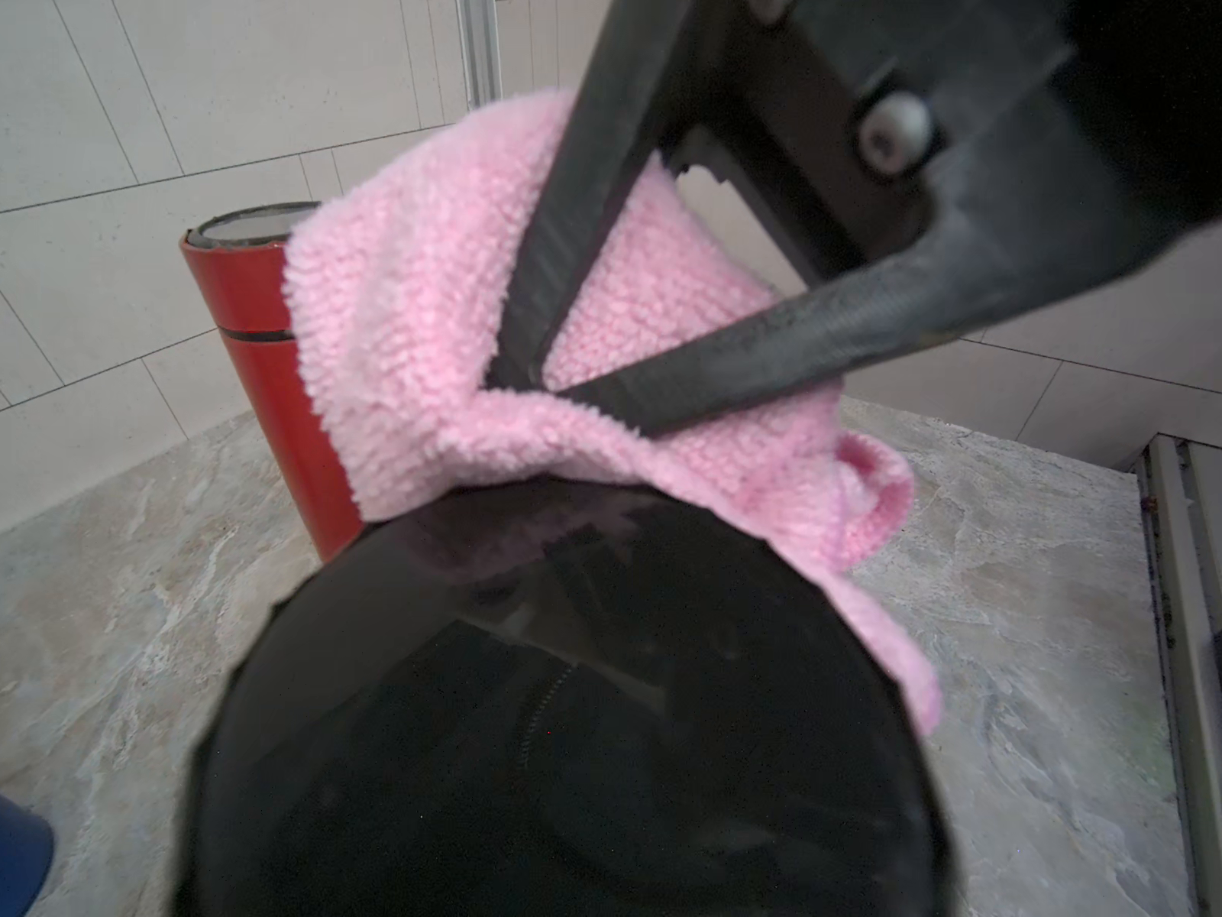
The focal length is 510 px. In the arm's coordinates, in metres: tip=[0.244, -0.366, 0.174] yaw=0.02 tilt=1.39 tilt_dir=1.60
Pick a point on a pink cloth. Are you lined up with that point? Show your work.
Pink cloth: at (417, 317)
Where the gripper would land, going straight down: below the picture
Offset right in the picture ≈ -0.015 m
Offset up in the picture ≈ 0.022 m
Picture right, in the arm's axes = (cos(yaw), sin(yaw)) = (cos(0.02), sin(0.02)) = (1.000, 0.020)
Picture up, in the arm's axes = (-sin(yaw), cos(yaw)) = (-0.020, 1.000)
Move = offset right × picture right + offset up × picture up = -0.015 × (1.000, 0.020) + 0.022 × (-0.020, 1.000) = (-0.015, 0.022) m
Target = tip + move = (0.244, -0.366) + (-0.015, 0.022) = (0.229, -0.344) m
Distance to move = √((-0.015)² + 0.022²) = 0.027 m
Lined up (within 0.02 m)? 0.027 ≥ 0.02, so no
